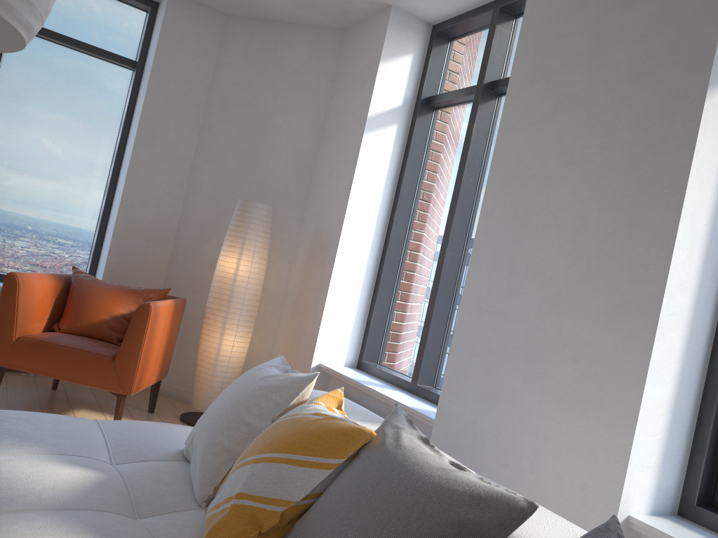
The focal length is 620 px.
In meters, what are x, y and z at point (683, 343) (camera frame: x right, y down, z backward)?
(1.12, 0.26, -2.15)

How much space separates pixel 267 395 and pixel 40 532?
705 millimetres

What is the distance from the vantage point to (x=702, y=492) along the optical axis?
7.19ft

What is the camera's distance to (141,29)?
16.5ft

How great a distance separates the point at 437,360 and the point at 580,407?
57.6 inches

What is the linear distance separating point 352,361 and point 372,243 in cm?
81

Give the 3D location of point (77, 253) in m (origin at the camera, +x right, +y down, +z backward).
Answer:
(-2.23, -0.13, -4.93)

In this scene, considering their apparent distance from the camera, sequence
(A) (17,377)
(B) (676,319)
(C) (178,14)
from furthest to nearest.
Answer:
(C) (178,14), (A) (17,377), (B) (676,319)

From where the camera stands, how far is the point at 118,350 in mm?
3691

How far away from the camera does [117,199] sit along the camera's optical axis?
4748mm

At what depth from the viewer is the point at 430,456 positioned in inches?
55.3

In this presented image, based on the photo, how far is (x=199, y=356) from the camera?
4.19m

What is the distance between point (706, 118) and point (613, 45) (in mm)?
554

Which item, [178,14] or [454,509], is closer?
[454,509]

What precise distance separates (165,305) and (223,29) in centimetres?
238

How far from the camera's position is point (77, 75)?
4.82 m

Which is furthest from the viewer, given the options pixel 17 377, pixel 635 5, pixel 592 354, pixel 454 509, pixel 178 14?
pixel 178 14

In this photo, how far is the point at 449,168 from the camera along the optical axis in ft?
13.1

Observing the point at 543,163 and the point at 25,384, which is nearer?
the point at 543,163

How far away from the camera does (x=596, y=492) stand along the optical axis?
2130 mm

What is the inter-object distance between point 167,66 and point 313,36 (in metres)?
1.13

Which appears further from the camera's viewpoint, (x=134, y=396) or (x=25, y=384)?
(x=134, y=396)

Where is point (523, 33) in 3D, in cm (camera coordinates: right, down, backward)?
(78, -111, -293)
